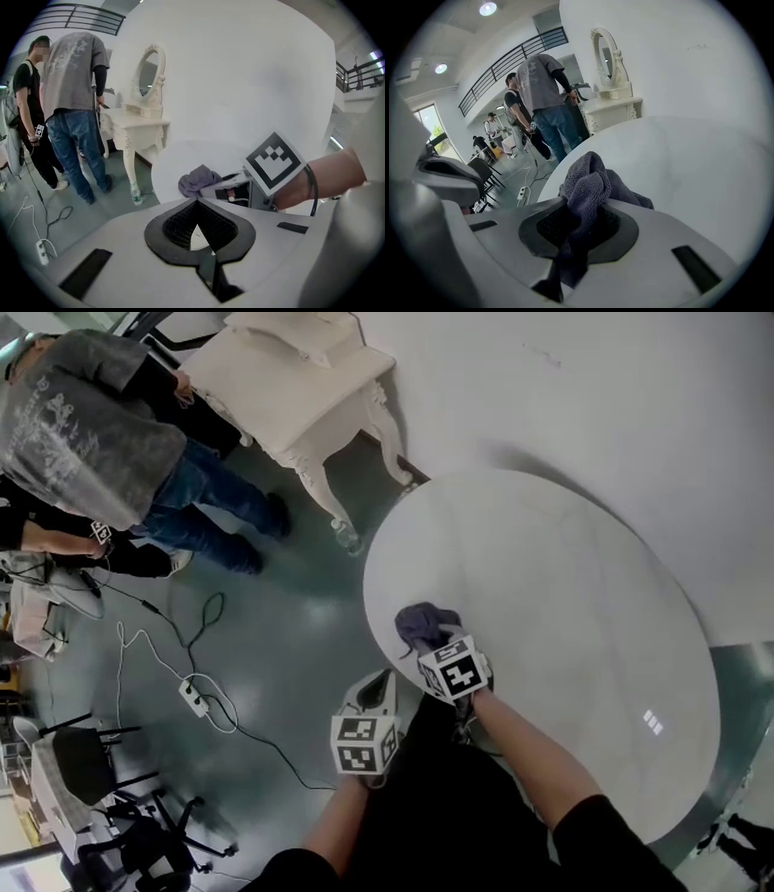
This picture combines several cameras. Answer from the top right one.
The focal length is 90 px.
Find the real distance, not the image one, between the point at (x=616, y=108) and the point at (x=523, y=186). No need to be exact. 176 centimeters.
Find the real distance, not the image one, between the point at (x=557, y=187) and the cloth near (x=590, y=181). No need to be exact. 10 centimeters.
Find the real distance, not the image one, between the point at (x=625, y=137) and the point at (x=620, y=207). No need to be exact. 19 centimeters.
